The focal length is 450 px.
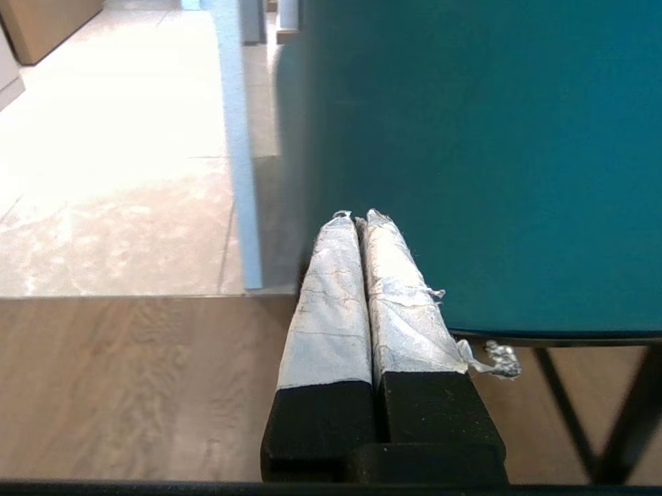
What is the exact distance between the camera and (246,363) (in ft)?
3.009

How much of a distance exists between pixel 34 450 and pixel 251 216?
574 millimetres

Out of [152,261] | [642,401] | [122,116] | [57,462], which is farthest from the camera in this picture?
[122,116]

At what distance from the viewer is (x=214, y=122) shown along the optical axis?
5.608 feet

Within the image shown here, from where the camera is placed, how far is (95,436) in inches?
30.72

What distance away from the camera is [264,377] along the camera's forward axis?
89.3 cm

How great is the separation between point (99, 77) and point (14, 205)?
1001mm

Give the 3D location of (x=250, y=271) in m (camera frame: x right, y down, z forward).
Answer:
(-0.186, 0.053, 1.027)

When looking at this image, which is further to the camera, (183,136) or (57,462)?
(183,136)

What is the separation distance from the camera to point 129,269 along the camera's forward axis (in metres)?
1.095

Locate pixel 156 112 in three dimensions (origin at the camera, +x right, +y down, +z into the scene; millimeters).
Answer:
(-693, -538, 1756)

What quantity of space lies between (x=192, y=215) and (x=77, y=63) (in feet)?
4.727

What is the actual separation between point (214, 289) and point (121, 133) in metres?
0.903

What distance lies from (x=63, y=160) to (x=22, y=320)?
703 millimetres

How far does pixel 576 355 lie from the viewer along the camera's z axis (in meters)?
0.973

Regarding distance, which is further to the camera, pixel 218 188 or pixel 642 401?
pixel 218 188

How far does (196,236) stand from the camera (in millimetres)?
1202

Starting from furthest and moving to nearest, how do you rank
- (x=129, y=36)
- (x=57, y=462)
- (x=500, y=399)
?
(x=129, y=36) → (x=500, y=399) → (x=57, y=462)

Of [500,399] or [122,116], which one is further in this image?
[122,116]

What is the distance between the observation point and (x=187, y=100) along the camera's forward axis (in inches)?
73.06

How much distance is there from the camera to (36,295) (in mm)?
1016

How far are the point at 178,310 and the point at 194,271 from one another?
125 millimetres

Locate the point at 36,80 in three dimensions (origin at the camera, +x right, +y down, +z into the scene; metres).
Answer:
(-1.314, -0.745, 1.942)
